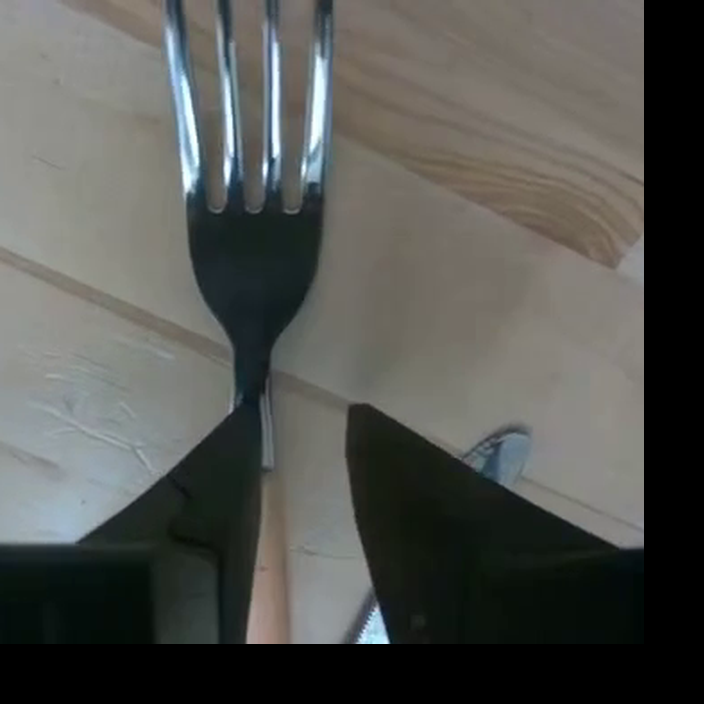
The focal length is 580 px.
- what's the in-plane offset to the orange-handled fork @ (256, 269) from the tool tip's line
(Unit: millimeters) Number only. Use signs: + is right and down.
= [-9, -30]
